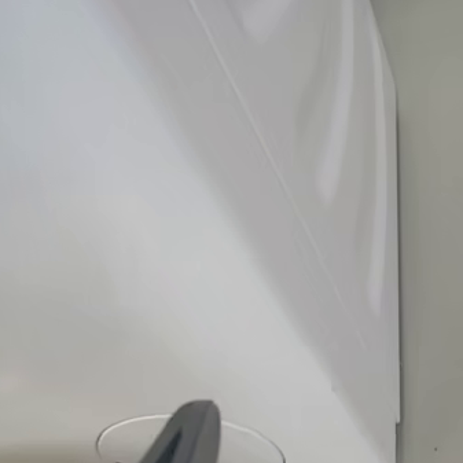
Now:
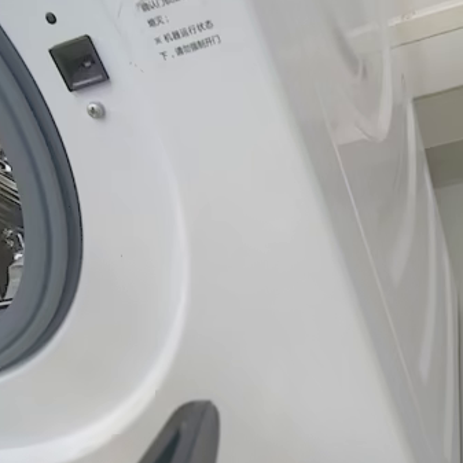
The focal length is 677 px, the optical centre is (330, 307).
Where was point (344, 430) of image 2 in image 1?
[185, 295]
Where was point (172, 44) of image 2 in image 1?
out of view
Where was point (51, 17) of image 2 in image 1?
out of view
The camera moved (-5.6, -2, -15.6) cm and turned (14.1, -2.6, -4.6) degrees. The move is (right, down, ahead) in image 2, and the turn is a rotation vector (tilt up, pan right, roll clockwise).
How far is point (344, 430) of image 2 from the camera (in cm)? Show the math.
In image 1: (185, 295)
Lens distortion: small
Without the rotation = (185, 295) rotated by (-14.1, 2.6, 4.6) degrees = (209, 453)
Parallax in x = 209 − 344 = -135 px
Pixels from centre = 209 − 330 = -121 px
Depth = (focal length × move right − pixels from centre × move ahead) ÷ parallax = (677 × (-5.6) − (-121) × (-15.6)) ÷ (-135) = (-3791.2 − 1887.6) ÷ (-135) = -5678.8 ÷ (-135) = 42.1 cm
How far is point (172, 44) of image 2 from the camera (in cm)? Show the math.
In image 1: out of view, so can't triangulate
Depth ≈ 28.8 cm
